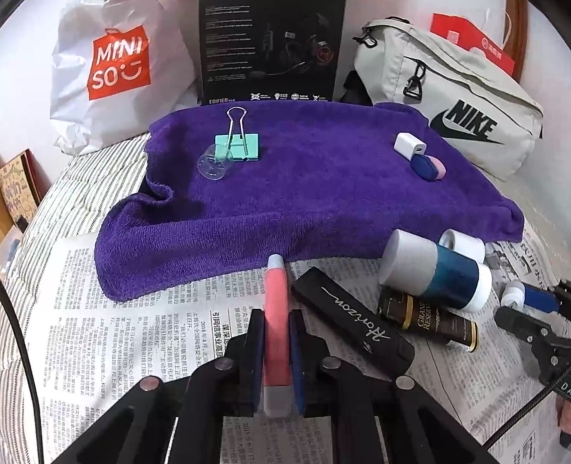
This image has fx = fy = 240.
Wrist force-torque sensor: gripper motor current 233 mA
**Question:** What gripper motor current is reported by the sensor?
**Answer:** The reported gripper motor current is 233 mA.

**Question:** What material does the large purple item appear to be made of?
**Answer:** Soft fabric, resembling terry cloth

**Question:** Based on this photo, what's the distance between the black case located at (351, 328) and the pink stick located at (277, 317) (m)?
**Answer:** 0.039

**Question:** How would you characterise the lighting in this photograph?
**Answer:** Bright and fairly even

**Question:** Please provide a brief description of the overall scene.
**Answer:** A black gripper reaches toward a tabletop partly covered with printed paper, with a slender pink item between its fingers. A folded purple cloth holding a few small objects lies beyond it, with several cylindrical and dark items to the right. Bags and a black panel or box stand in the background.

